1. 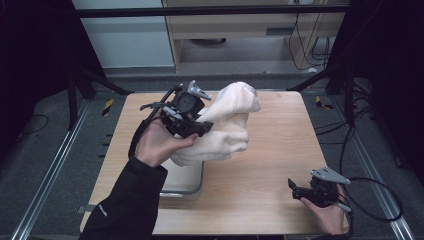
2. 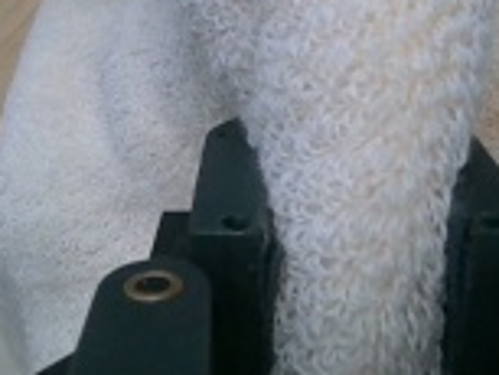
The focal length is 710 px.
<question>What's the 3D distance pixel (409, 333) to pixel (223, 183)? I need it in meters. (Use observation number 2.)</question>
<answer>0.028</answer>
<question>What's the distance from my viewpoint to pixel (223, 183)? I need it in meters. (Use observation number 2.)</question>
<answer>0.086</answer>
